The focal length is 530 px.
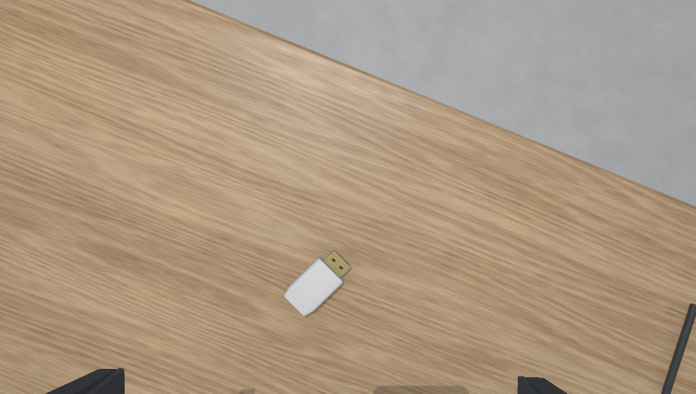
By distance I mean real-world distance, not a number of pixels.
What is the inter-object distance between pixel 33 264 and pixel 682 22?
1248 millimetres

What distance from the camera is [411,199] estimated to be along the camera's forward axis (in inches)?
12.37

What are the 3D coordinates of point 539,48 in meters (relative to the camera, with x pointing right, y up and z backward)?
(0.400, 0.308, -1.112)

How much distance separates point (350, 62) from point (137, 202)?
33.88 inches

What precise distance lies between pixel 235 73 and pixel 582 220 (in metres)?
0.221

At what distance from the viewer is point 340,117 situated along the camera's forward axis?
0.311m

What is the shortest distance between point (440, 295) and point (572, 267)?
80mm

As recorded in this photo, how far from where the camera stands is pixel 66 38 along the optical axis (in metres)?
0.309

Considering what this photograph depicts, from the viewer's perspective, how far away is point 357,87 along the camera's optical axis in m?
0.310

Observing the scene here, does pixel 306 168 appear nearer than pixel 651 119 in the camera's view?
Yes

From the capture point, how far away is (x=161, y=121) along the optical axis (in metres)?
0.312

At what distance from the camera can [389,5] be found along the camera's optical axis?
3.638 feet

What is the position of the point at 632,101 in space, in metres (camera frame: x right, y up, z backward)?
(0.595, 0.200, -1.118)

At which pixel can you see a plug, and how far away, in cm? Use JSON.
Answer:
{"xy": [317, 283], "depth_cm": 30.8}

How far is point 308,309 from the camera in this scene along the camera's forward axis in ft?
1.014

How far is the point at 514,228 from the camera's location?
31.5cm

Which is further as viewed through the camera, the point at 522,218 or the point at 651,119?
the point at 651,119
